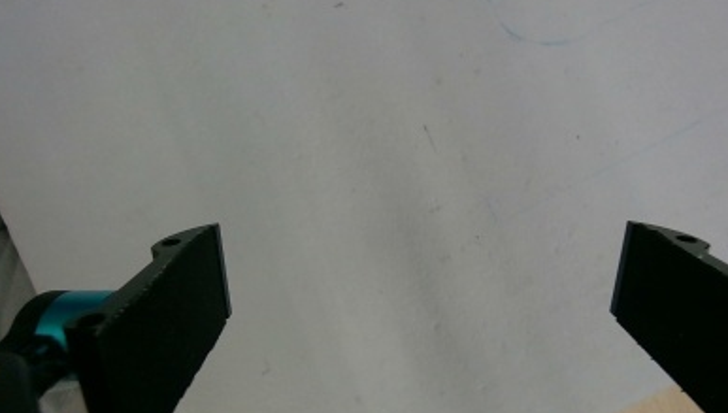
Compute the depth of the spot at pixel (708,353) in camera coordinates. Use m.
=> 0.070
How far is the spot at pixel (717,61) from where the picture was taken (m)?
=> 0.220
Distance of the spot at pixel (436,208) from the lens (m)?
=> 0.225
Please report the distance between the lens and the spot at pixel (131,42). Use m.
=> 0.236
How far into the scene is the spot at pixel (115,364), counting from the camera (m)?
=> 0.060
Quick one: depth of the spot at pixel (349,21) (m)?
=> 0.231
